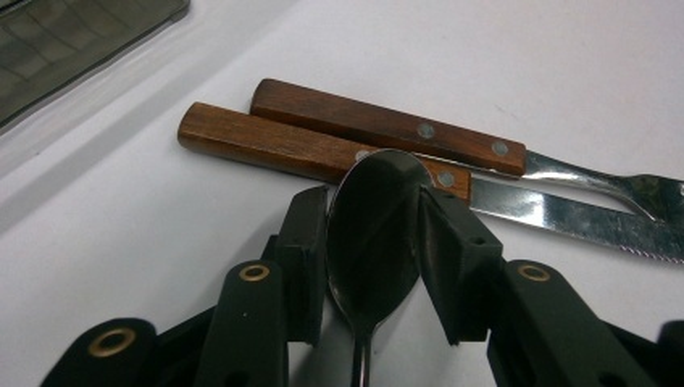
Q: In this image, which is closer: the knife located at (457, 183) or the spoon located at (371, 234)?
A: spoon
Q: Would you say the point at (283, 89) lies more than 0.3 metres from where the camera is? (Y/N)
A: N.
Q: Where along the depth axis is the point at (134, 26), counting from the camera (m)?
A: 0.130
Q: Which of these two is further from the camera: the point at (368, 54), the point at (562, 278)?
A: point at (368, 54)
